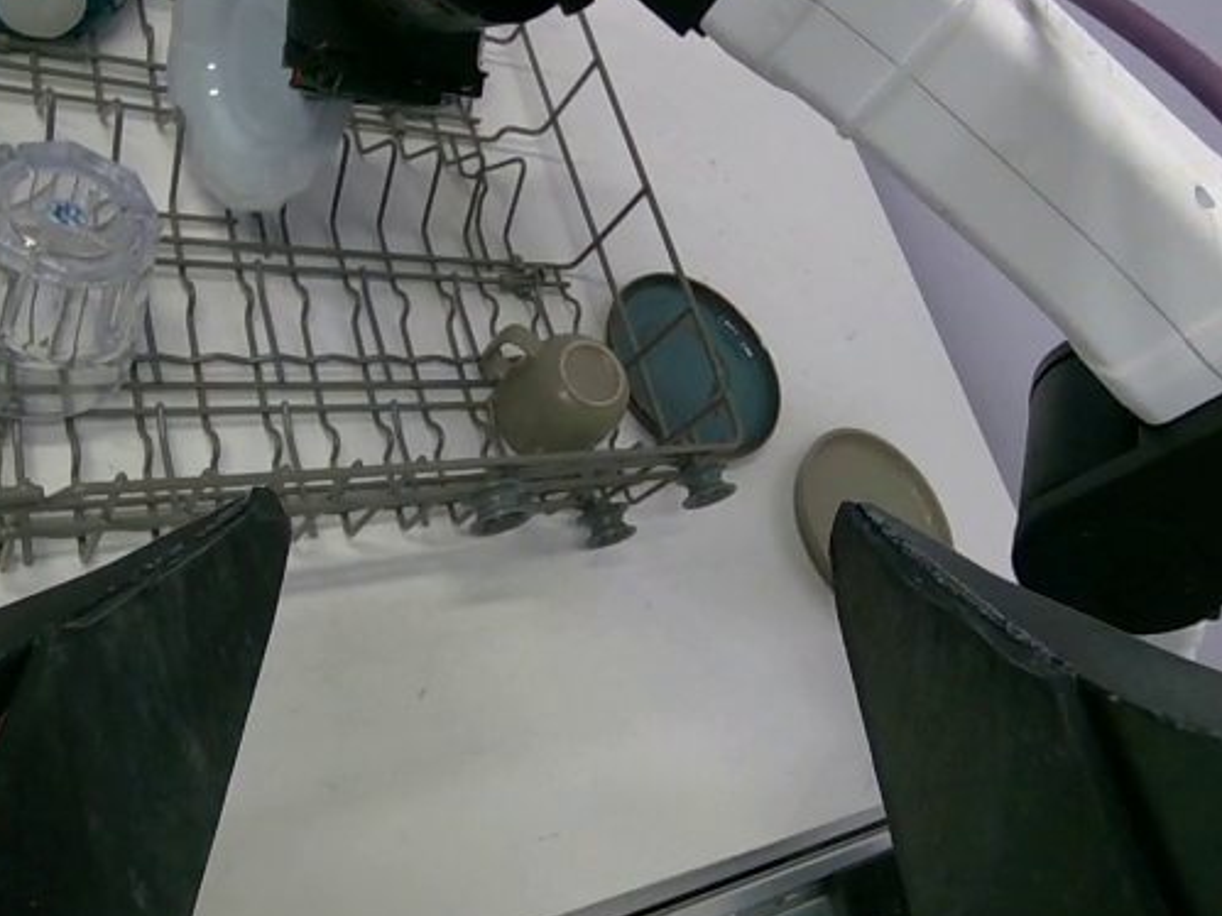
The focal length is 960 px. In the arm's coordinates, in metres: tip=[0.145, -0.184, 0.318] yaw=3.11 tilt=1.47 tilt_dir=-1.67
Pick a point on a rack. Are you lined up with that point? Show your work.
Rack: at (317, 331)
Going straight down, the gripper lands at: (140, 807)
Error right in the image ≈ 0.028 m
Error up in the image ≈ 0.240 m
Image right, in the arm's axes = (cos(yaw), sin(yaw)) = (cos(3.11), sin(3.11)) = (-1.000, 0.032)
Image up, in the arm's axes = (-sin(yaw), cos(yaw)) = (-0.032, -1.000)
Move = error right * image right + error up * image up = 0.028 * (-1.000, 0.032) + 0.240 * (-0.032, -1.000) = (-0.036, -0.239) m
Target = tip + move = (0.145, -0.184) + (-0.036, -0.239) = (0.109, -0.423) m
Length of the move = sqrt((-0.036)^2 + (-0.239)^2) = 0.242 m
Lined up (within 0.02 m)? 0.242 >= 0.02, so no
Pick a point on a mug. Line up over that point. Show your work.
Mug: at (562, 397)
Going straight down, the gripper lands at: (140, 807)
Error right in the image ≈ 0.146 m
Error up in the image ≈ 0.208 m
Image right, in the arm's axes = (cos(yaw), sin(yaw)) = (cos(3.11), sin(3.11)) = (-1.000, 0.032)
Image up, in the arm's axes = (-sin(yaw), cos(yaw)) = (-0.032, -1.000)
Move = error right * image right + error up * image up = 0.146 * (-1.000, 0.032) + 0.208 * (-0.032, -1.000) = (-0.153, -0.203) m
Target = tip + move = (0.145, -0.184) + (-0.153, -0.203) = (-0.008, -0.387) m
Length of the move = sqrt((-0.153)^2 + (-0.203)^2) = 0.254 m
Lined up to begin with (within 0.02 m)? 0.254 >= 0.02, so no
